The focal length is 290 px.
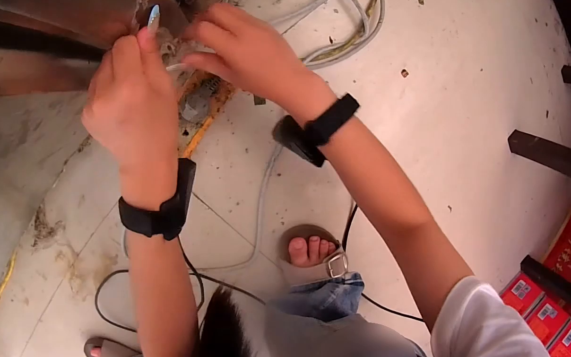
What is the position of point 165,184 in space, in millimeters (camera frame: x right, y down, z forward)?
(-96, 4, 221)

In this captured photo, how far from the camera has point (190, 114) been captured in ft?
1.069

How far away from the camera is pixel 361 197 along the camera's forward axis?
0.989 feet

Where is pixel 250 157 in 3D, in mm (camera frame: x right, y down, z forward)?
(-50, -30, 414)

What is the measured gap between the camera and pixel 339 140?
282 millimetres

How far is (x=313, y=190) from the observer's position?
0.446 m

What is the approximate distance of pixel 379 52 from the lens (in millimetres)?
409

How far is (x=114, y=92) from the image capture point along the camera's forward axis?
6.17 inches

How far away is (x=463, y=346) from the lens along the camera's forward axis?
0.528 ft

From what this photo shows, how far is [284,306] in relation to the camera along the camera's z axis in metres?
0.359

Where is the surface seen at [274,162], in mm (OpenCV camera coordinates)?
(-15, -23, 421)

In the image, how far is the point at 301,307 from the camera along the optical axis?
363 mm

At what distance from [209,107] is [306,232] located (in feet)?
0.761
